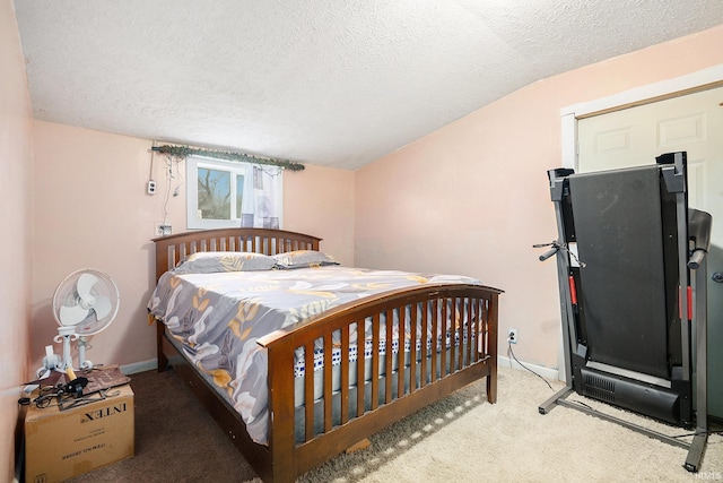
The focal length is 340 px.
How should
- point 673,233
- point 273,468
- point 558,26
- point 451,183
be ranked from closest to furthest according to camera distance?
point 273,468
point 673,233
point 558,26
point 451,183

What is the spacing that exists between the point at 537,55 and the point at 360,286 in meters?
2.06

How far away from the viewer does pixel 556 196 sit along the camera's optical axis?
2064 millimetres

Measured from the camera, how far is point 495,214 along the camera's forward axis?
3035 millimetres

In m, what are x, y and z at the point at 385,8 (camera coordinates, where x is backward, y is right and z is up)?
(-1.86, 0.13, 1.28)

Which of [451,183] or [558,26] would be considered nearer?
[558,26]

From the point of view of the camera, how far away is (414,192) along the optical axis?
12.2 feet

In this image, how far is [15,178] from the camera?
152 centimetres

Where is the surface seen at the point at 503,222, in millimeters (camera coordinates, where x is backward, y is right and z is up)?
(-2986, 1249, 169)

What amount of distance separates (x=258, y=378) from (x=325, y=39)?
74.6 inches

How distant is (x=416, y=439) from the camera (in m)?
1.83

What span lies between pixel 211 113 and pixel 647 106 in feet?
10.3

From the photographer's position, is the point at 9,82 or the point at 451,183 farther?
the point at 451,183

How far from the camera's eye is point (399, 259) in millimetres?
3896

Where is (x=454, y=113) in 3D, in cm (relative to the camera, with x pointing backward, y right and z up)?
(-320, 88, 120)

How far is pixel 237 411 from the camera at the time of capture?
4.54 ft

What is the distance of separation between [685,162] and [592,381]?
1338mm

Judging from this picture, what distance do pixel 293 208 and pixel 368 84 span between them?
1767 millimetres

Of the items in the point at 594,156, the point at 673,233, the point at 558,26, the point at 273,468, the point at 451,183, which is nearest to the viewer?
the point at 273,468

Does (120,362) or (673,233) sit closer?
(673,233)

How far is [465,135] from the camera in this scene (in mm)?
3260

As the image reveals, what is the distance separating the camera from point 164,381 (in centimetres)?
264

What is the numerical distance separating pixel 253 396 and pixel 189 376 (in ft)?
3.64
